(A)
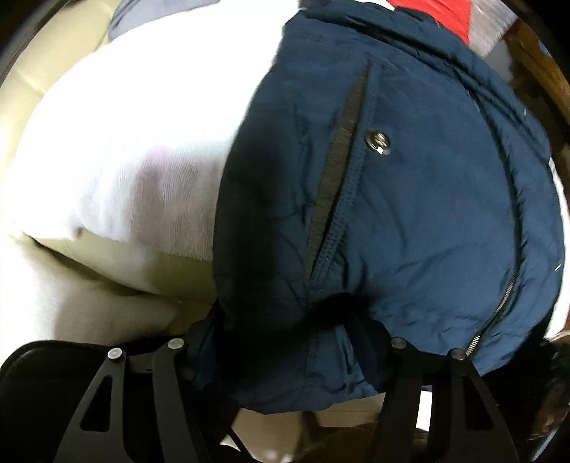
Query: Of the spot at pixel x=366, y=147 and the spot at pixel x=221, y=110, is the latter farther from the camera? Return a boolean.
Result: True
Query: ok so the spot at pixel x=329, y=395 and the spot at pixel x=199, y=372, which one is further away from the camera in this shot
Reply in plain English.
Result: I think the spot at pixel x=329, y=395.
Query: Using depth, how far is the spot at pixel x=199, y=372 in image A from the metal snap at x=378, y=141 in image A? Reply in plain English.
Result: roughly 14.0 centimetres
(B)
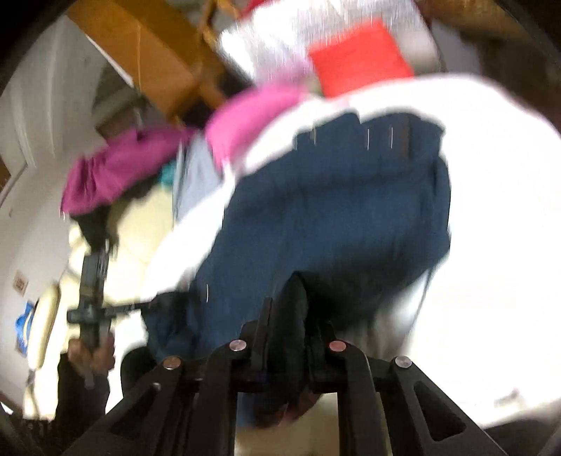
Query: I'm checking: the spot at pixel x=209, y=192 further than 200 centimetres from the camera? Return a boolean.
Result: False
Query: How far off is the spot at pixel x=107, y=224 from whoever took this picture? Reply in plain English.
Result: The camera is 70.6 centimetres from the spot at pixel x=107, y=224.
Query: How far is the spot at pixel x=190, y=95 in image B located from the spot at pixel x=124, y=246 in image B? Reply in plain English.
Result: ~83.2 centimetres
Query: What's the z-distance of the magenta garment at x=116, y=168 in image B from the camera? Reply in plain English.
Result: It's 67.2 centimetres away.
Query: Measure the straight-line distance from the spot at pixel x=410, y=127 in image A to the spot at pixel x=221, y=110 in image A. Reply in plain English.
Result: Roughly 13.1 centimetres in a straight line.
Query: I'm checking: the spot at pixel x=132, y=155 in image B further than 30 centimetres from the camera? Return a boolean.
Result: True
